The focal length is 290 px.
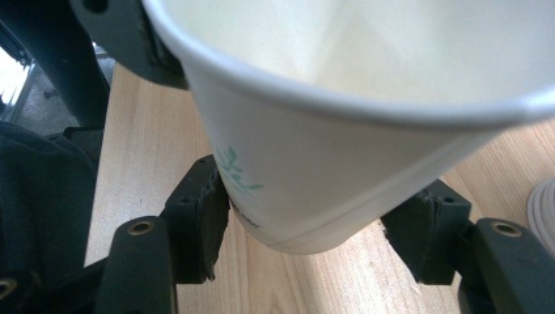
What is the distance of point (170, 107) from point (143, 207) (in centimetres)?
7.7

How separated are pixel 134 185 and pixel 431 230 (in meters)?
0.170

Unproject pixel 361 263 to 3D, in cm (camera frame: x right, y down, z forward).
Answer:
(4.7, 5.9, 15.6)

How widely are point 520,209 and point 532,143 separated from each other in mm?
55

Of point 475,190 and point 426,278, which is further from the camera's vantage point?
point 475,190

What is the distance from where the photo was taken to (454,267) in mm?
68

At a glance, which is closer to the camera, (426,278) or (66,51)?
(426,278)

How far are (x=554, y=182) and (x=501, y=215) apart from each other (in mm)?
32

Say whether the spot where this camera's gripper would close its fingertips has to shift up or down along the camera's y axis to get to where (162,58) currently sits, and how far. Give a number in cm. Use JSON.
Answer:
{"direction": "up", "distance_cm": 2.5}

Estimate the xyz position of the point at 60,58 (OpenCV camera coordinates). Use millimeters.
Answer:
(-266, -121, 347)

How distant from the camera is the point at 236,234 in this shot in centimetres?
16.4

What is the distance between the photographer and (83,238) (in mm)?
222

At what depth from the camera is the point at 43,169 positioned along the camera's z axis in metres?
0.232

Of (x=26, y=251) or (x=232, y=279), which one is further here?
(x=26, y=251)

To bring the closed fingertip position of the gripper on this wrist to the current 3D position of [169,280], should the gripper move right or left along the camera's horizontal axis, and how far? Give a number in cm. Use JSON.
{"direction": "left", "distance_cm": 2.7}

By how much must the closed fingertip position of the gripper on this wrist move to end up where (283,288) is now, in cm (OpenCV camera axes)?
(-0.5, 6.3, 3.7)

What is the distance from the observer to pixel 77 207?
23.3 cm

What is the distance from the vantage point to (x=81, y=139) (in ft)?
1.007

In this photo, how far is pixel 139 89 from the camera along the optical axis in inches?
8.65

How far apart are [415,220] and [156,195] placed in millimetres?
151

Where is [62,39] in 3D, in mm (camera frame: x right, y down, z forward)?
(-251, -136, 329)

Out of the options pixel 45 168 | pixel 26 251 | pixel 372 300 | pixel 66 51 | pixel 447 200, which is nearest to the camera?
pixel 447 200

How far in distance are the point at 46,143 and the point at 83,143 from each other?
1.85 inches

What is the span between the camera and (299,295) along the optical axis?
0.148 m

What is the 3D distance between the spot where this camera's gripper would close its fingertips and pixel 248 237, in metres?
0.069

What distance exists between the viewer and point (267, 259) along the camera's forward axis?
0.157 metres

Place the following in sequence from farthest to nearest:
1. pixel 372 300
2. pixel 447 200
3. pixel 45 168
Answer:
pixel 45 168, pixel 372 300, pixel 447 200
